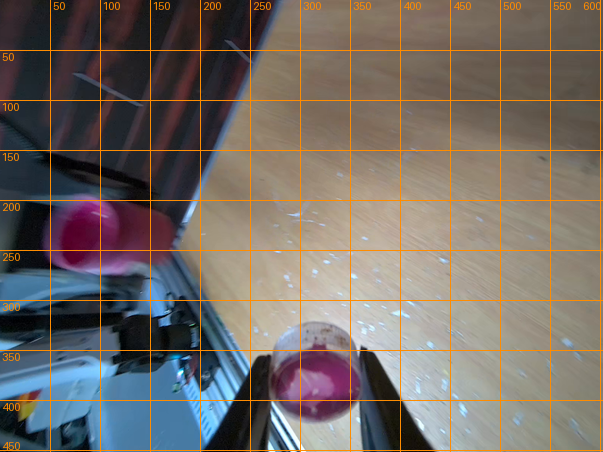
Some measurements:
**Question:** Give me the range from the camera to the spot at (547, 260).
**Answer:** The spot at (547, 260) sits about 23.5 cm away.

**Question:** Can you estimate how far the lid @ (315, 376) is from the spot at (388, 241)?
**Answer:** The distance is about 27.6 cm.

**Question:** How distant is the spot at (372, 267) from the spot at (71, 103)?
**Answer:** About 64.3 cm, straight-line.

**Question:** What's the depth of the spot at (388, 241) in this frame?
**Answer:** 33.1 cm, roughly.

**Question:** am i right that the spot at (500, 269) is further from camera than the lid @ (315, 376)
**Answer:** Yes

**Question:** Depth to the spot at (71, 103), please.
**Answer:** About 51.0 cm from the camera.

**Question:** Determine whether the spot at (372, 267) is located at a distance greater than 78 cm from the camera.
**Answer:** No

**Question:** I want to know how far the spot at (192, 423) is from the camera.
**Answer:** Estimated at 51.6 cm.

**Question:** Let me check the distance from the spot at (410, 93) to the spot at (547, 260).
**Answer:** I get 24.4 cm.

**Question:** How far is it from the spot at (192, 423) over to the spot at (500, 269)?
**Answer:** I'd say 59.6 cm.

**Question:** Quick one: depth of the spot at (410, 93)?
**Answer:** It's roughly 34.5 cm from the lens.

